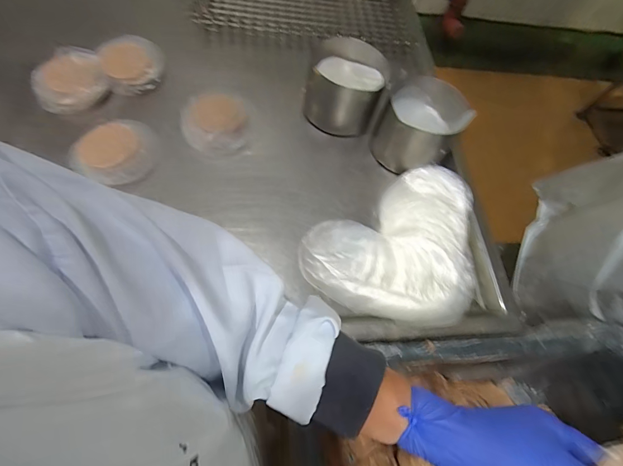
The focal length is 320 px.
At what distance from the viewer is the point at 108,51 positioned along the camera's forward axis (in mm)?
569

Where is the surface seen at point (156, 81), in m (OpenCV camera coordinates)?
(-0.288, -0.282, 0.583)

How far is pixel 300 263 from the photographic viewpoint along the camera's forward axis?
19.45 inches

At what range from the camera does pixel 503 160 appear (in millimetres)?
2004

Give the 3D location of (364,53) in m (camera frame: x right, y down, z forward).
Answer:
(0.100, -0.342, 0.598)

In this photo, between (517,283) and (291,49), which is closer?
(291,49)

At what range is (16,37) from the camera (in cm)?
109.2

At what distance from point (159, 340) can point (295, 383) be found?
11.6 centimetres

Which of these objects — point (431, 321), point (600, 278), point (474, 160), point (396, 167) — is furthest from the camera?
point (474, 160)

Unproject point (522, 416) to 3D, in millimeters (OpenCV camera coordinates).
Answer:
(158, 137, 235)

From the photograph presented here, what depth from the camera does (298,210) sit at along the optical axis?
534 mm

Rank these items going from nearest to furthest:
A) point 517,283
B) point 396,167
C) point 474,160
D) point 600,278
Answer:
point 396,167 < point 600,278 < point 517,283 < point 474,160

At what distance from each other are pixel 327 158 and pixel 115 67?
41.8 centimetres

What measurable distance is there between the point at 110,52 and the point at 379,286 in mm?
631

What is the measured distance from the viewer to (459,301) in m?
0.46

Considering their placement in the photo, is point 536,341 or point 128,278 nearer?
point 128,278

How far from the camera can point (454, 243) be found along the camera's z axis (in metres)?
0.50

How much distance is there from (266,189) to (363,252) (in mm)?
196

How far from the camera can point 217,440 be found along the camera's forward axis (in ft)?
0.70

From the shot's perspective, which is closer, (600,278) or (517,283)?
(600,278)

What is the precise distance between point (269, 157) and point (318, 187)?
4.05 inches

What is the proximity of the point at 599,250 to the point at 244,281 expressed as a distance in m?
0.78

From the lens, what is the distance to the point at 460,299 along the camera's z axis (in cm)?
46.4
